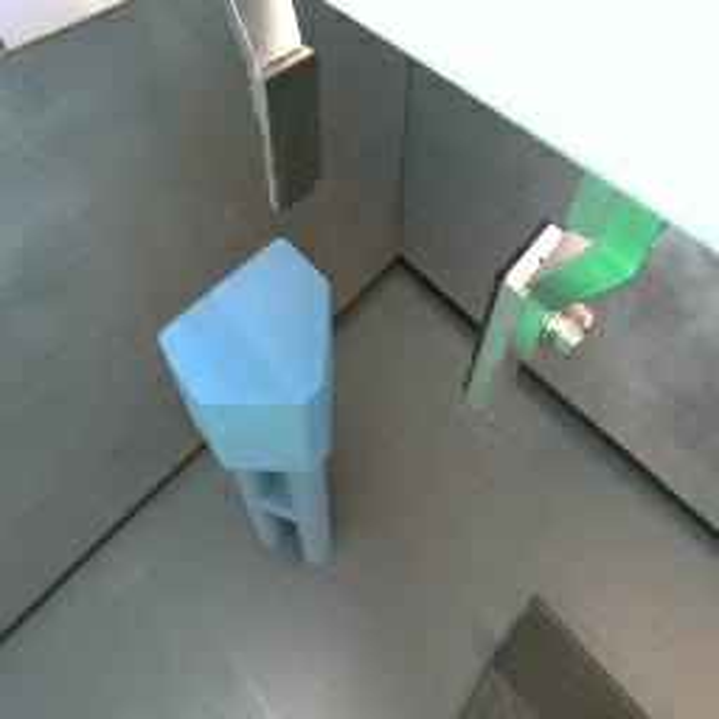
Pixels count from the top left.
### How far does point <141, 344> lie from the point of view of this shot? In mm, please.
288 millimeters

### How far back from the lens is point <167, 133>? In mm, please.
291 millimeters

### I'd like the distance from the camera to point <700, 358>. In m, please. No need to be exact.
0.28 meters

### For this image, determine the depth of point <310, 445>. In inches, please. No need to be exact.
7 inches

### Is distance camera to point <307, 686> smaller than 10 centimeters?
no

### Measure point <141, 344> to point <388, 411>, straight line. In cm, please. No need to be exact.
18 centimeters

